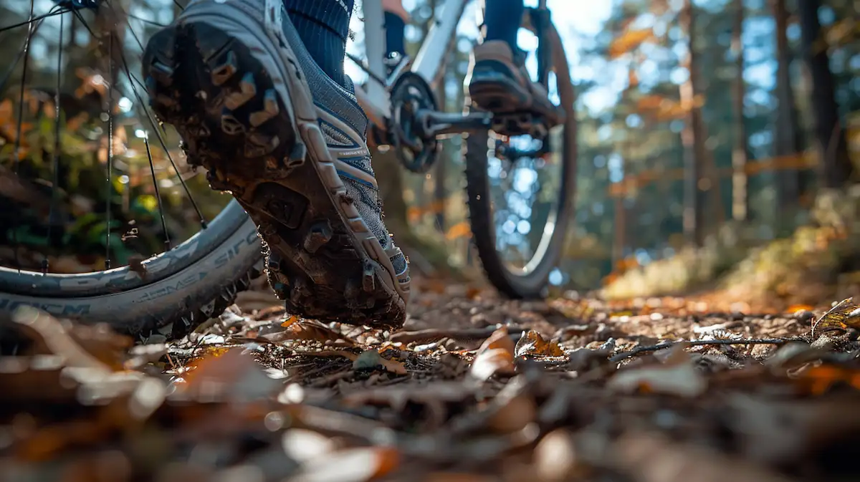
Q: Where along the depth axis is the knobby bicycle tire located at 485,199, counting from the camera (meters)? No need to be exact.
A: I'd estimate 1.64 meters.
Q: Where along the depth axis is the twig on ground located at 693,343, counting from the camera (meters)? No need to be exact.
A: I'd estimate 0.76 meters.
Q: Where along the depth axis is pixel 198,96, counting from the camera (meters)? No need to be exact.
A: I'd estimate 0.69 meters.
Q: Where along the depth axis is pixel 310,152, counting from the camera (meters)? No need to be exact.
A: I'd estimate 0.73 meters.
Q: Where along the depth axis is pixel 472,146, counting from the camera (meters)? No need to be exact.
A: I'd estimate 1.68 meters.
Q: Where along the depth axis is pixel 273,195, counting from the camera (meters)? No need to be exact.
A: I'd estimate 0.75 meters.
